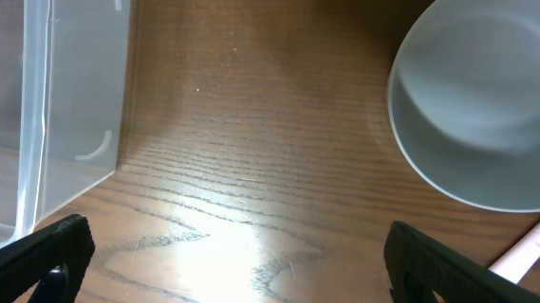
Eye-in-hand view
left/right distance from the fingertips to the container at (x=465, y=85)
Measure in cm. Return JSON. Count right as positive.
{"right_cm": 14.1}

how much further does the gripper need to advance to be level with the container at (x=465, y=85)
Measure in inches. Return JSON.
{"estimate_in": 4.4}

